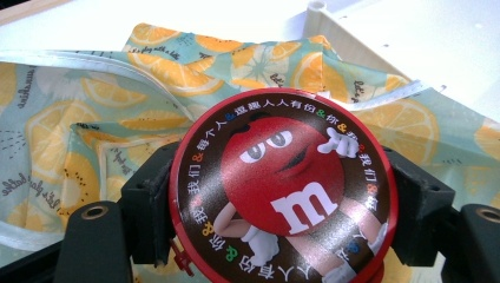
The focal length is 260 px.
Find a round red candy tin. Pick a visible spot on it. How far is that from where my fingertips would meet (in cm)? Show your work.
Where the fingertips would meet: at (271, 158), depth ≈ 11.4 cm
Round red candy tin: at (283, 197), depth ≈ 7.3 cm
Ahead = object depth - fingertip depth = 7.3 - 11.4 = -4.1 cm
Right of the fingertips ≈ 0.0 cm
Down from the fingertips ≈ 0.8 cm
Straight-line distance = sqrt(ahead^2 + right^2 + down^2) = sqrt((-4.1)^2 + 0.0^2 + 0.8^2) = 4.2 cm
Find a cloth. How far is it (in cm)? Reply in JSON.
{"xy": [98, 105], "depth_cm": 17.5}
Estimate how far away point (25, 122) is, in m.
0.14
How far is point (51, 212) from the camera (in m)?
0.15
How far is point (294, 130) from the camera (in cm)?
8.2
